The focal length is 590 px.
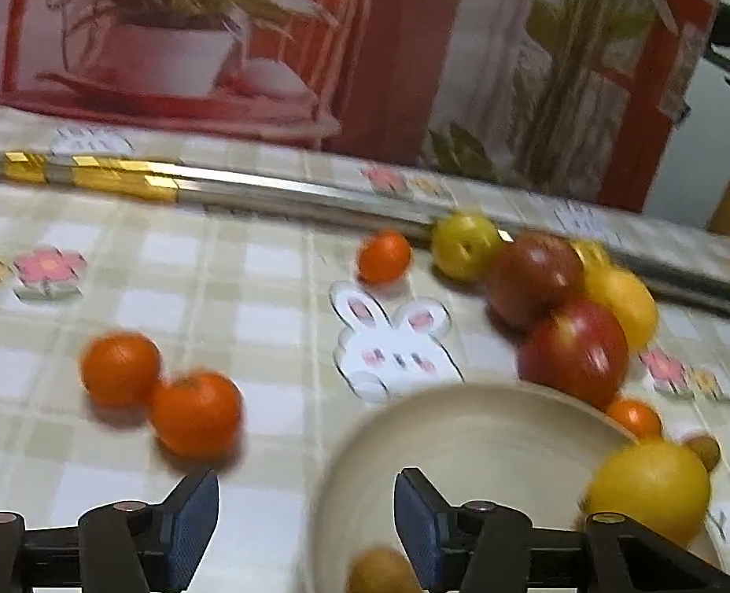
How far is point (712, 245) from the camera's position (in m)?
0.63

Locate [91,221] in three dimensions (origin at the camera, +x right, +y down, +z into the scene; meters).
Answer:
(-0.181, -0.053, 0.362)

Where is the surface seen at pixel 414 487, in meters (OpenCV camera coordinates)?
(0.011, 0.042, 0.125)

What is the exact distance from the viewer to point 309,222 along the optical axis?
41.9 cm

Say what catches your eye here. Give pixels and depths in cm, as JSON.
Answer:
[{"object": "long metal rod", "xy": [284, 190], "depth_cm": 40.7}, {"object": "darker apple", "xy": [536, 277], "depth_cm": 34.6}, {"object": "yellow-green apple", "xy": [465, 245], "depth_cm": 38.4}, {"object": "small brown fruit", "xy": [382, 587], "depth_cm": 18.4}, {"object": "red apple", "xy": [575, 351], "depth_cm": 29.0}, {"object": "small orange", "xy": [384, 257], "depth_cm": 36.1}]

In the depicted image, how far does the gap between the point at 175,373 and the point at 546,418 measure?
0.613ft

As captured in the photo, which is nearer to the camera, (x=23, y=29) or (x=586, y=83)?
(x=23, y=29)

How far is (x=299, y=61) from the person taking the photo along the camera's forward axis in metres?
0.67

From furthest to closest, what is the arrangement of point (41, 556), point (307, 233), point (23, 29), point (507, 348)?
point (23, 29), point (307, 233), point (507, 348), point (41, 556)

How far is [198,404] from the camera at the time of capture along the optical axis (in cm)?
22.7

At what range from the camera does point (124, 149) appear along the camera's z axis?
46.3cm

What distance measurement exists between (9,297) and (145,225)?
0.363 feet

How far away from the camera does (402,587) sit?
18.5cm

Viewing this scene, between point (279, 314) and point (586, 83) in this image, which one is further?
point (586, 83)

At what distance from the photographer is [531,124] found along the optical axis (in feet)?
2.52

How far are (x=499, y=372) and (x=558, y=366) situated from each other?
0.169ft

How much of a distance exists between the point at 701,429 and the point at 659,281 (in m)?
0.16

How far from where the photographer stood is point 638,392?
357 millimetres
